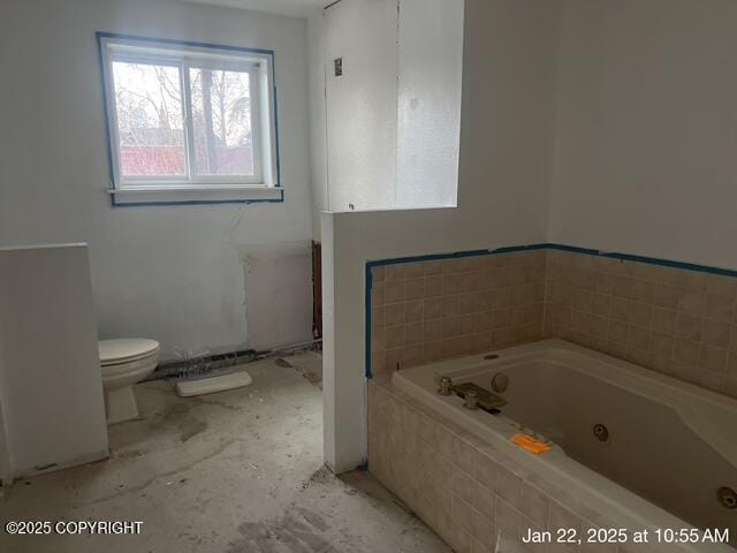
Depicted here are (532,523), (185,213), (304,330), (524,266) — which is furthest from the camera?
(304,330)

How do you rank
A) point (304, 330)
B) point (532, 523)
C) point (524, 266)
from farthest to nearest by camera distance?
point (304, 330) > point (524, 266) > point (532, 523)

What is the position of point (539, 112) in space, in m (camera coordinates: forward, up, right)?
(2.24, 0.71, 0.74)

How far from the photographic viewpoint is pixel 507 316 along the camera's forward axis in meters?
2.32

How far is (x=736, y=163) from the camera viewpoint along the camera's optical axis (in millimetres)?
1666

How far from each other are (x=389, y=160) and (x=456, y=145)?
499 millimetres

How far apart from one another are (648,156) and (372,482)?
1.62 metres

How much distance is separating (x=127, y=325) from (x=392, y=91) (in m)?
1.94

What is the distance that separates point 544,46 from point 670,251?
100cm

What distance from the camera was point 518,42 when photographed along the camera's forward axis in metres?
2.11

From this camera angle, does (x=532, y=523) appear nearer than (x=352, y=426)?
Yes

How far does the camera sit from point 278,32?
10.2 ft

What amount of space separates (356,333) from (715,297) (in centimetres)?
125

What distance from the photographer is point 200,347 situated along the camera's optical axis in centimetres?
317

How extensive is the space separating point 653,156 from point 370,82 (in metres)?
1.35

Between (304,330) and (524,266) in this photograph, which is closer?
(524,266)

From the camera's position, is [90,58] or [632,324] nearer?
[632,324]

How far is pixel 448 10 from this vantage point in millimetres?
2025

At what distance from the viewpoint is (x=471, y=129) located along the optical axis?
2.07 metres

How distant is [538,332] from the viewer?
2.44 meters

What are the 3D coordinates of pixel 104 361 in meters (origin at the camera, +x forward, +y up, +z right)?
(2.32, -0.38, -1.18)

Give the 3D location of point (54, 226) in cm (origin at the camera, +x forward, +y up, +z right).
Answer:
(269, 26, -163)

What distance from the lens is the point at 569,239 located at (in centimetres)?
230
